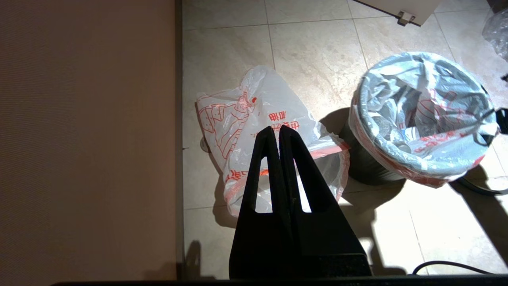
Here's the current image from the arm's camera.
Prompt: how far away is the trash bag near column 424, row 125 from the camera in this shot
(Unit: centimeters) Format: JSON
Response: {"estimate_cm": 54}

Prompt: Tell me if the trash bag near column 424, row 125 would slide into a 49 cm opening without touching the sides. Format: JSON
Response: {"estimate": true}

